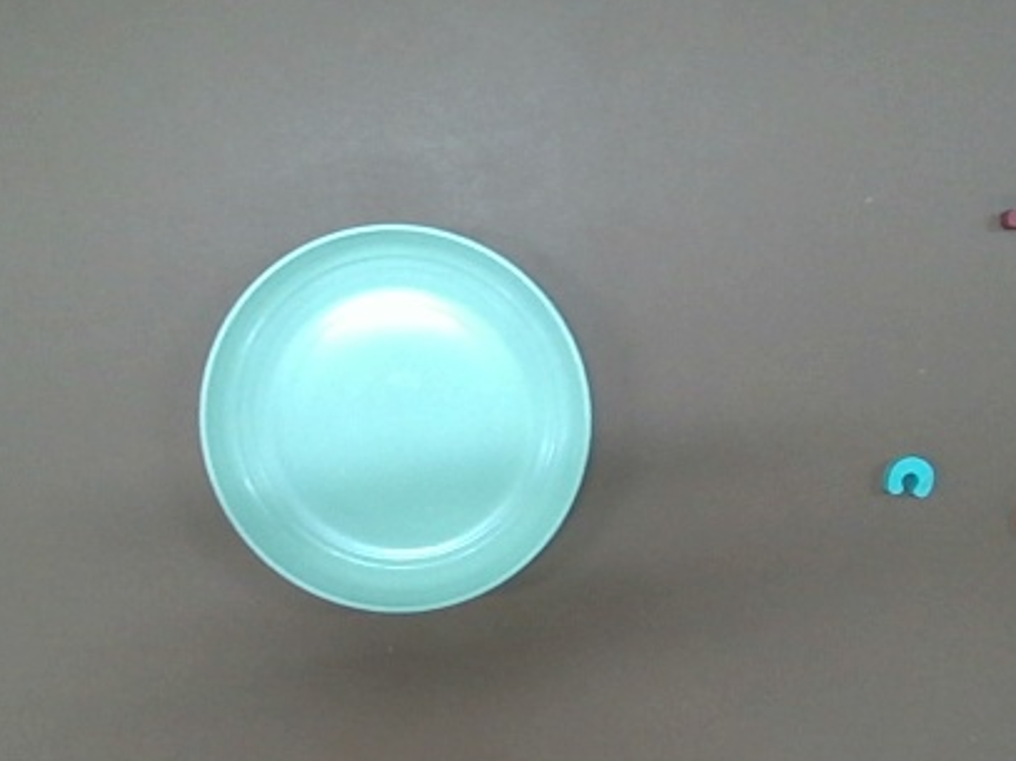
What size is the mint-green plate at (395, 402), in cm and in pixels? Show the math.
Actual size: about 19.6 cm
Edge pixels: (200, 417), (590, 417)
Size in pixels = 590 - 200 = 390 px
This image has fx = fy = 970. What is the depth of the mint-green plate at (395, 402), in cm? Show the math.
Distance = focal length * actual size / size in pixels = 970 * 19.6 / 390 = 48.7 cm
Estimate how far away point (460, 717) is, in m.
0.542
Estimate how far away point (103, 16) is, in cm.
47.5
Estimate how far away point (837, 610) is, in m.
0.534
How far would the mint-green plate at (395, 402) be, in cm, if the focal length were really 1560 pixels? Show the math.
Distance = focal length * actual size / size in pixels = 1560 * 19.6 / 390 = 78.4 cm
